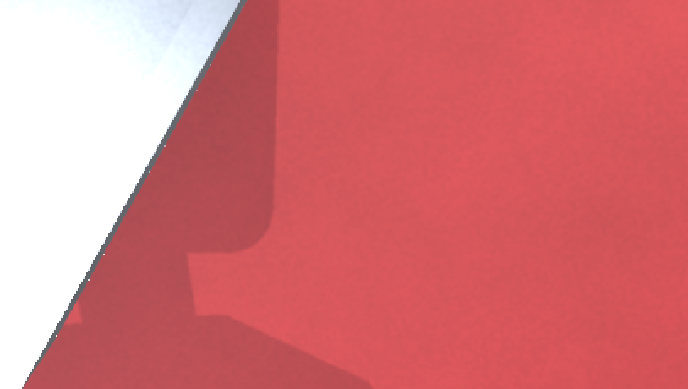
1. How far from the point at (546, 312) is the point at (222, 58)? Measure in cm.
5.3 centimeters
2. How far apart are the point at (548, 202) and the point at (245, 83) in real space, point to point? Measure in cm.
4.1 centimeters
3. The point at (548, 202) — depth? Measure in cm.
17.8 centimeters
4. the depth at the point at (245, 83)? Measure in cm.
17.6 centimeters
5. Need depth of the point at (222, 58) from the camera. Measure in cm.
17.5 centimeters
